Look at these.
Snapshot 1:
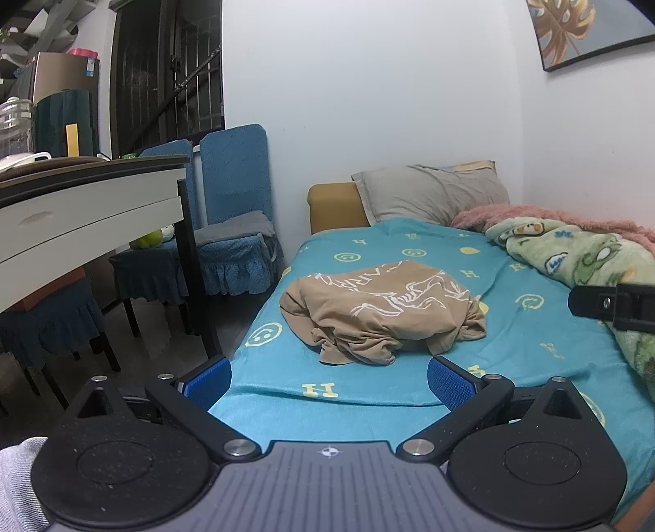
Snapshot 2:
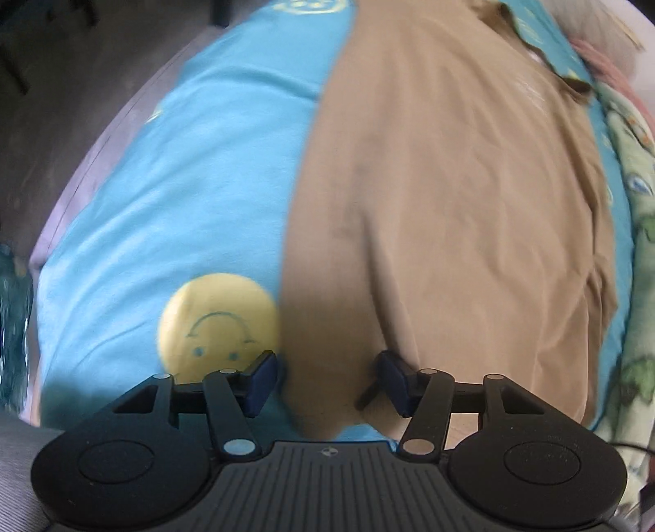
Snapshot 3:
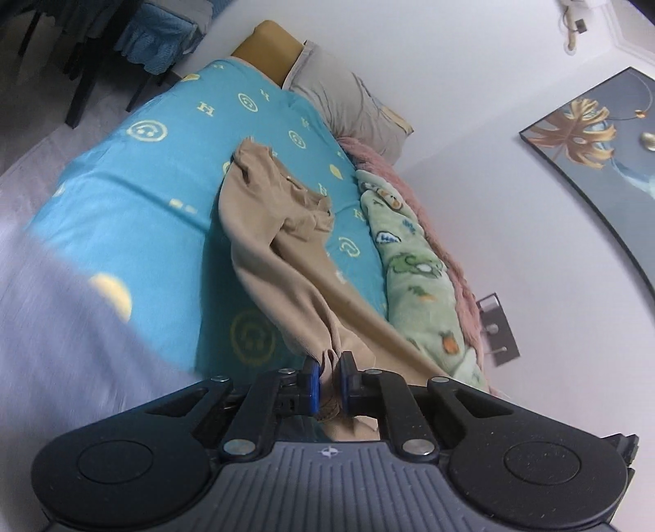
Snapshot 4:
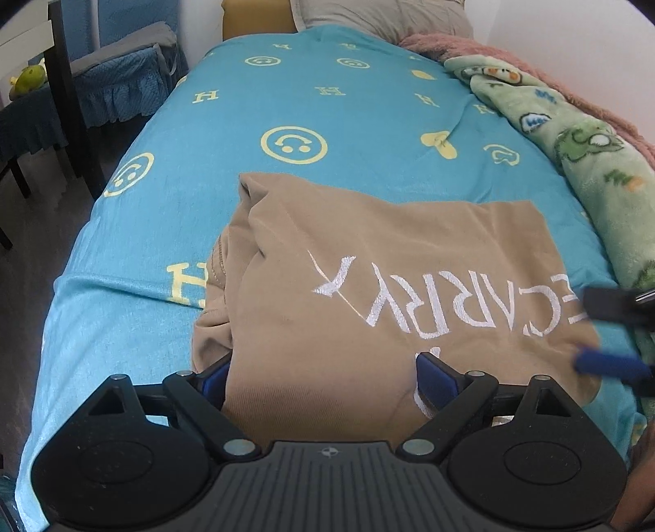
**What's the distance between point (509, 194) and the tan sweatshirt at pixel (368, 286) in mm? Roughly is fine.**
around 321 mm

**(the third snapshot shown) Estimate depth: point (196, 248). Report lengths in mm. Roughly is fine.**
around 384 mm

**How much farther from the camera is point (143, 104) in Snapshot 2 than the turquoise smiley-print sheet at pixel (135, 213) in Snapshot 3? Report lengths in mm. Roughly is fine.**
223 mm

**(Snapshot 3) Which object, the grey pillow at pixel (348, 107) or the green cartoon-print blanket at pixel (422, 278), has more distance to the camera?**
the grey pillow

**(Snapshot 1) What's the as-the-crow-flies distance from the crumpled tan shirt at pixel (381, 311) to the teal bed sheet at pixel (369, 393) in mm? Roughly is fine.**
around 124 mm

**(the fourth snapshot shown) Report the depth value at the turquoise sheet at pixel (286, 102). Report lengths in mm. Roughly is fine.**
around 387 mm

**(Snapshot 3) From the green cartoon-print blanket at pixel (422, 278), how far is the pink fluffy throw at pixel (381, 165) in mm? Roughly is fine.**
around 592 mm

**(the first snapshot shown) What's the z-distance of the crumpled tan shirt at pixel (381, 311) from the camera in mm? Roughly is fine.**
around 431 mm

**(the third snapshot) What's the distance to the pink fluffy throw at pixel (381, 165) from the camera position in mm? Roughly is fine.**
around 1144 mm

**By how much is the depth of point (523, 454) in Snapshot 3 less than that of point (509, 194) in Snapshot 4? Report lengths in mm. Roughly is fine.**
303 mm

